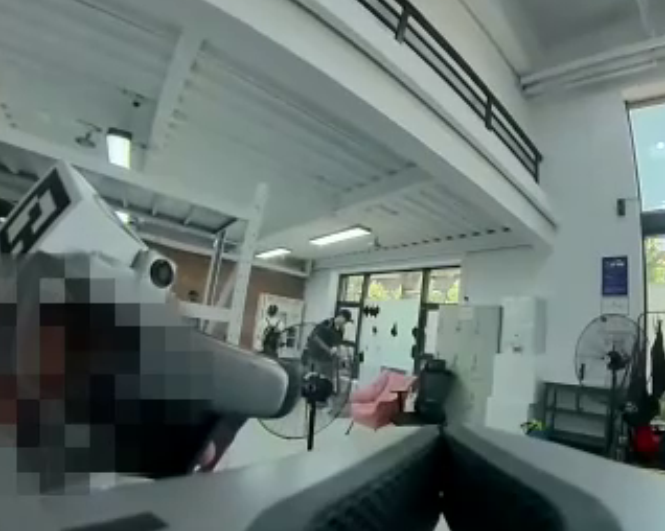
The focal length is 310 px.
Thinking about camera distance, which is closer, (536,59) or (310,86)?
(310,86)

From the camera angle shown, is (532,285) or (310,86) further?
(532,285)

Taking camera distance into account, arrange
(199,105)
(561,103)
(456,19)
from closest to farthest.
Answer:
(199,105), (456,19), (561,103)

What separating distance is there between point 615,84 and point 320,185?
162.77 inches

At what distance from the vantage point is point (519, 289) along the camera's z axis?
3.40 meters

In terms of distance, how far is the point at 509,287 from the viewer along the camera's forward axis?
139.40 inches

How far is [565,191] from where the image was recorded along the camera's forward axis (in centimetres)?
309.7

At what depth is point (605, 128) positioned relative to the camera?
9.124 feet

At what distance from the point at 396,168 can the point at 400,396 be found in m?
2.82

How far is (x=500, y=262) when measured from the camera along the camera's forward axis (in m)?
3.71

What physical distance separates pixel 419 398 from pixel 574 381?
6.224ft

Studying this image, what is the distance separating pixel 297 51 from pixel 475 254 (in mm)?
3530

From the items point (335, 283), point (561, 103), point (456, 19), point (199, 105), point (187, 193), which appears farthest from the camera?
point (335, 283)

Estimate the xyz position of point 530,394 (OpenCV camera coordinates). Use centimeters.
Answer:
(193.6, 136.7, 261.6)

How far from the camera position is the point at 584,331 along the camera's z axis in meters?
2.50

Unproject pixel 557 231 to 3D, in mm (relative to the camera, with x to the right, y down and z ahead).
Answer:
(2666, -450, 3103)

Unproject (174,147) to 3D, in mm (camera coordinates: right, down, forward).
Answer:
(-1639, -1152, 3167)

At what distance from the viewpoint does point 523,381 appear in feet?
8.92

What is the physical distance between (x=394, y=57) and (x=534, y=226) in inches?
87.58

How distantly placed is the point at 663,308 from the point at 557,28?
432.6cm

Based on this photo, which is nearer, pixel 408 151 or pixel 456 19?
pixel 408 151

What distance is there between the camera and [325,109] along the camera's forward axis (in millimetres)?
2274

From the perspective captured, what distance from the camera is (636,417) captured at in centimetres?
181.3
